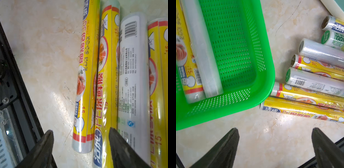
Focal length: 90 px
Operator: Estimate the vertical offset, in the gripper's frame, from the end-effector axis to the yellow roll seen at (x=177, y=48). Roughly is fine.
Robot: 5 cm up
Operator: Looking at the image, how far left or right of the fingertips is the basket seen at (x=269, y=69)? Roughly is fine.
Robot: 1 cm to the left
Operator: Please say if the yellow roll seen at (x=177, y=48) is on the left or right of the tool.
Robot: left
